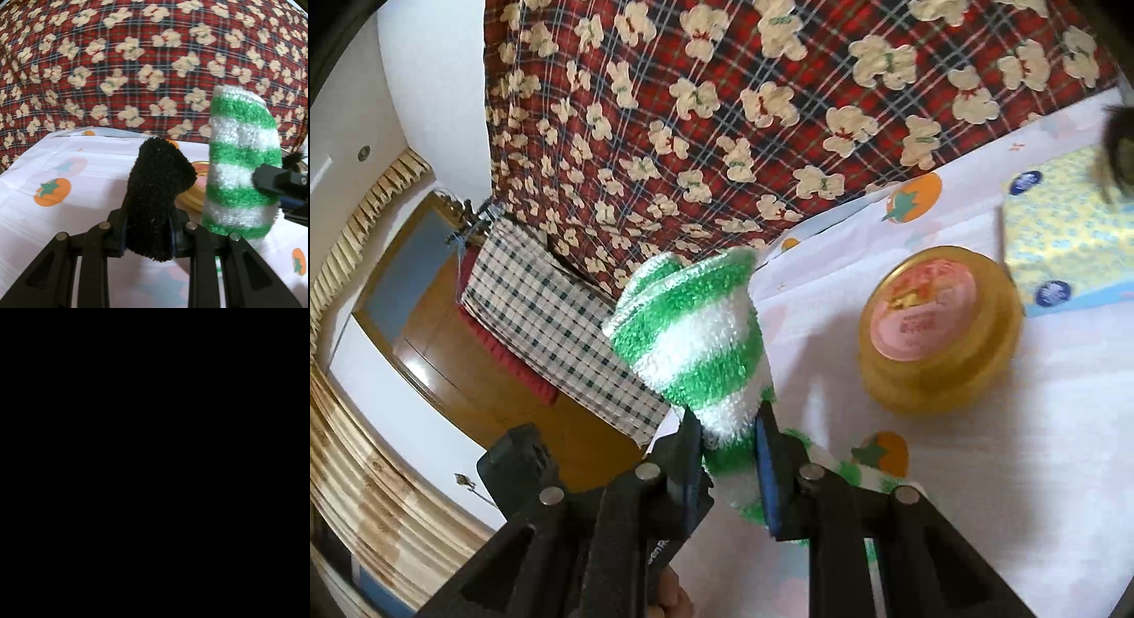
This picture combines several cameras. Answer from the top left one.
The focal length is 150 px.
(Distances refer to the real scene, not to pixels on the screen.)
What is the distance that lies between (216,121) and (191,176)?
5.3cm

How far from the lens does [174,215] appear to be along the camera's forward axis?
89 millimetres

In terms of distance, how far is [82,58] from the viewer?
1.025 ft

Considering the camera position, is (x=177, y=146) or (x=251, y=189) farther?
(x=177, y=146)

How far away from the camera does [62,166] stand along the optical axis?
0.293m

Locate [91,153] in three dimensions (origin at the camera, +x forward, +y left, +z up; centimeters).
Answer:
(36.1, 16.8, 0.4)

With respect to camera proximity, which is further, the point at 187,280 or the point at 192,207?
the point at 192,207

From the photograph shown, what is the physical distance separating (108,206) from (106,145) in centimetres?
23.0

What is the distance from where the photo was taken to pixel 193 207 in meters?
0.198

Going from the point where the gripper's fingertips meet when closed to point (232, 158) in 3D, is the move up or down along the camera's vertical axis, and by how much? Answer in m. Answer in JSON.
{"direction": "up", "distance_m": 0.040}

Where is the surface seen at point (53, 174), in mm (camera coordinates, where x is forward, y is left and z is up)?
(263, 224, -42)

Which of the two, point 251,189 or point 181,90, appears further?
point 181,90

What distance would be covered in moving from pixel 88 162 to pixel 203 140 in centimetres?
37.0

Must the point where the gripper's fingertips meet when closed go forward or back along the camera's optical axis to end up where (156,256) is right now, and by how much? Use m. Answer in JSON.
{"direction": "back", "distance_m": 0.053}

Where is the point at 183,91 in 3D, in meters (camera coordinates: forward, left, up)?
(0.379, -0.086, 0.179)

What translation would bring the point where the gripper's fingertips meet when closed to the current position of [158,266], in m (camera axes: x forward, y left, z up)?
(0.006, -0.012, -0.092)

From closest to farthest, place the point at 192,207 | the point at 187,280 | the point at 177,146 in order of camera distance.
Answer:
the point at 187,280 → the point at 192,207 → the point at 177,146

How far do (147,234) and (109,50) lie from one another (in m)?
0.423

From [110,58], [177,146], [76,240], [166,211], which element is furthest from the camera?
[177,146]

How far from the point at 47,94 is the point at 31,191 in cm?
34.9

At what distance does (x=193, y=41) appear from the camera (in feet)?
0.987

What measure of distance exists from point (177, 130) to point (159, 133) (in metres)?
0.062

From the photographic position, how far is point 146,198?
10.0 centimetres

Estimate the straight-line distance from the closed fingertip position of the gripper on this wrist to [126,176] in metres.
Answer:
0.170

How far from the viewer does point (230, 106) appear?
7.5 centimetres

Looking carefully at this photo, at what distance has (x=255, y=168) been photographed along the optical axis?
80mm

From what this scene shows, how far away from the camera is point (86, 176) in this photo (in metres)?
0.276
